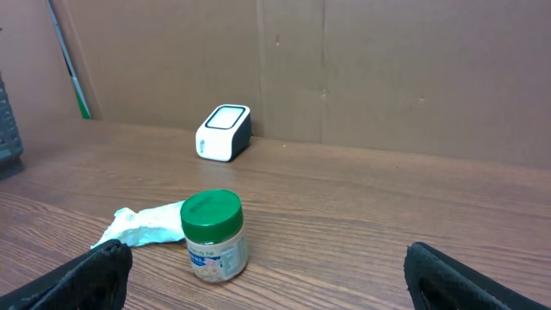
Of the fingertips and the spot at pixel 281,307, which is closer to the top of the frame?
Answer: the fingertips
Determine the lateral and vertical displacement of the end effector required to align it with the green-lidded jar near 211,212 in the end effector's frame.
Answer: 6.6 cm to the left and 10.6 cm down
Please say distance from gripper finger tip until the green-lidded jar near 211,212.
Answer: approximately 20.9 cm
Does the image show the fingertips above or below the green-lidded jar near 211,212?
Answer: below
